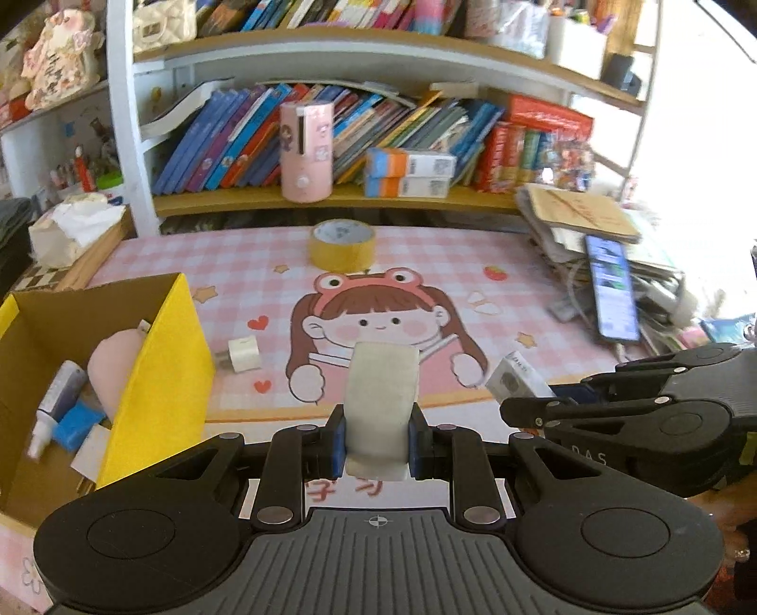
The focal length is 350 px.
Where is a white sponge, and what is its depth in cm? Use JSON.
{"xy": [381, 393], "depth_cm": 13.2}
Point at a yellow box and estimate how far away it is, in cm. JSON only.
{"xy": [157, 378], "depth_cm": 19.8}
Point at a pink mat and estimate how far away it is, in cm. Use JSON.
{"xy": [514, 264], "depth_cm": 52.0}
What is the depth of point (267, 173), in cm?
56.7
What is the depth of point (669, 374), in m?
0.133
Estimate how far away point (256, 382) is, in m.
0.319
